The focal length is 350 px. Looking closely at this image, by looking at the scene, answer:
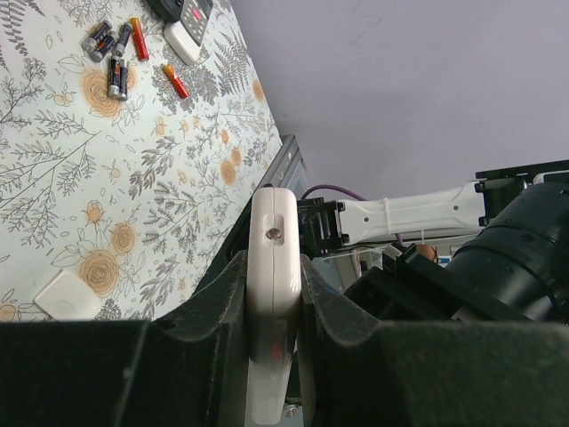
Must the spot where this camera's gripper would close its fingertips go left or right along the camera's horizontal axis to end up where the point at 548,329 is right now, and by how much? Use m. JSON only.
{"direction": "right", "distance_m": 0.029}

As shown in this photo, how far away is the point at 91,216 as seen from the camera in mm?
308

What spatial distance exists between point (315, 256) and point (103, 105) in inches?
12.84

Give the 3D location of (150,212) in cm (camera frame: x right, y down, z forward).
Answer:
(-13.6, -0.5, 37.4)

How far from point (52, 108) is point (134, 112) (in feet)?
0.302

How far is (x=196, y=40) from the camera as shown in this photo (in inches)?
18.02

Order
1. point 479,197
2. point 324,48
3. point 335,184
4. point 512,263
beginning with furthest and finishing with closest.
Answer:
point 335,184
point 324,48
point 479,197
point 512,263

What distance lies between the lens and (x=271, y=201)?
0.399 ft

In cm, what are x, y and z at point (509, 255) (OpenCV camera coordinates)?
(12.2, 2.0, 18.1)

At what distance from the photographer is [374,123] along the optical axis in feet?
2.338

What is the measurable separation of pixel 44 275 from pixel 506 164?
0.781 m

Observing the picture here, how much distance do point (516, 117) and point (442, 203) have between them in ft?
1.047

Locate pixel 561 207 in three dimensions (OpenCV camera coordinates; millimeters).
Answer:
(162, -5, 197)

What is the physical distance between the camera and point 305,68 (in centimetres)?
68.1

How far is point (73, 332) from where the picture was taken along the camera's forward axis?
3.3 centimetres

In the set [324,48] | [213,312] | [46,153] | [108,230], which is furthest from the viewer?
[324,48]

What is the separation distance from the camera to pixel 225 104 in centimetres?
54.1

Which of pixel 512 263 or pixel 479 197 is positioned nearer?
pixel 512 263

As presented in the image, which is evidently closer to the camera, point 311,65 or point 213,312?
point 213,312

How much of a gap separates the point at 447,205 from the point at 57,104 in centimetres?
46.0

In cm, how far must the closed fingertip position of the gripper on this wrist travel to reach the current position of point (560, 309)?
15.2

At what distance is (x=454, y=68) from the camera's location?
0.613 m

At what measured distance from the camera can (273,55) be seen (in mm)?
679

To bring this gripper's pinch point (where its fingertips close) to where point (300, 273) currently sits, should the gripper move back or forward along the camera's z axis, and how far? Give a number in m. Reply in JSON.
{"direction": "back", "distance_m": 0.044}

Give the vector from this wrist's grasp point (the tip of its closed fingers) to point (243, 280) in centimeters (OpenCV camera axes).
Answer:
(-0.9, 0.1, -4.4)

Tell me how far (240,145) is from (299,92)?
0.227 meters
